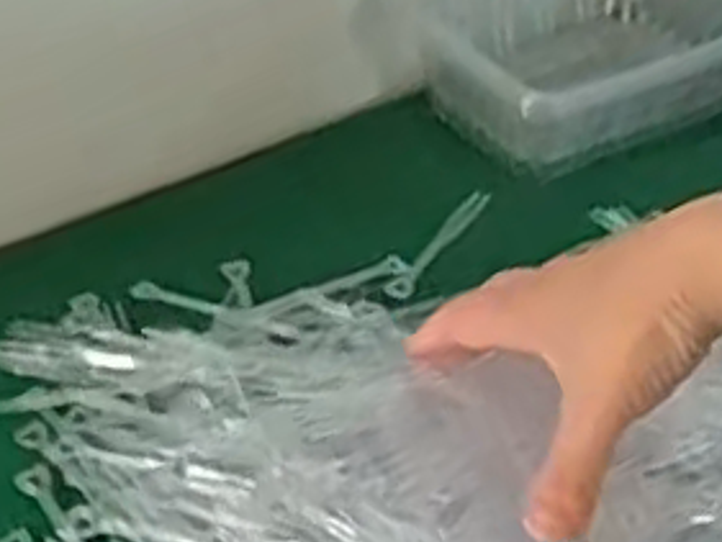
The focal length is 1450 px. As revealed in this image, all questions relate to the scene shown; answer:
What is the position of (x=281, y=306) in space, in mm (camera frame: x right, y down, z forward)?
(-33, 15, 593)

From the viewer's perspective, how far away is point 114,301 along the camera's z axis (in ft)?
1.973

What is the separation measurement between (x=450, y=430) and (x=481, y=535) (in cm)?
4.9

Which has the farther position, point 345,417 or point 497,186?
point 497,186

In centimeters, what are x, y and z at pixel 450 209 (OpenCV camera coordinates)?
(4.0, -2.8, 65.4)

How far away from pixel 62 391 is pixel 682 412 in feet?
0.760

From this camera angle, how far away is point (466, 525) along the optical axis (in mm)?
478

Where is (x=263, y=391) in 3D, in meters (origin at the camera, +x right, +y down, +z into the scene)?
(-0.036, 0.044, 0.533)

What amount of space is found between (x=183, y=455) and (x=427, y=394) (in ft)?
0.297

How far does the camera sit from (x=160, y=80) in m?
0.999

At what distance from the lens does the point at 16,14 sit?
0.970 metres

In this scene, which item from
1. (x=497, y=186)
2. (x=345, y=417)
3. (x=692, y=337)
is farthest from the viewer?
(x=497, y=186)

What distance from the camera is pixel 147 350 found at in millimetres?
562

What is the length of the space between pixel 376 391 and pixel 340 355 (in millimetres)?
28

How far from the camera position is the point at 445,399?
20.61 inches

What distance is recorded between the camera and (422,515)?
482 mm

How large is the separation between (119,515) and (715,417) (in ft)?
0.715

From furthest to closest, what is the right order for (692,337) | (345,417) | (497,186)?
(497,186) → (345,417) → (692,337)

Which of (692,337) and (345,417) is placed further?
(345,417)

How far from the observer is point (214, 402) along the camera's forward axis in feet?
1.735

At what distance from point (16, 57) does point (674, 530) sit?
624 mm

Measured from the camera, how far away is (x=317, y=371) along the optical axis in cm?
54.3
